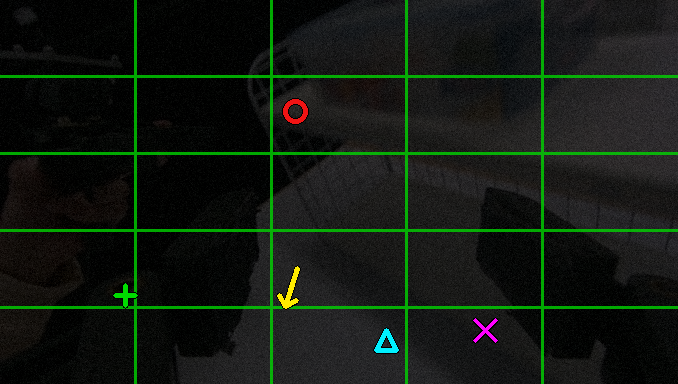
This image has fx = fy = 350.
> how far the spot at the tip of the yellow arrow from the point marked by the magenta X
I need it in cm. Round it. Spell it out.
twenty-three centimetres
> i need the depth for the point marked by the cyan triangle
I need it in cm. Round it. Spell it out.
thirty-four centimetres
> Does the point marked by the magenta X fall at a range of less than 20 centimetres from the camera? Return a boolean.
false
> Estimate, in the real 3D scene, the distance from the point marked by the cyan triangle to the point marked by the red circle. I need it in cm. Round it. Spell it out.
twenty-five centimetres
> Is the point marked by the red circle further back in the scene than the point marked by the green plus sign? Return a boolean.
true
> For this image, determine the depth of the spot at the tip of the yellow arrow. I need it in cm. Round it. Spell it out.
forty-two centimetres
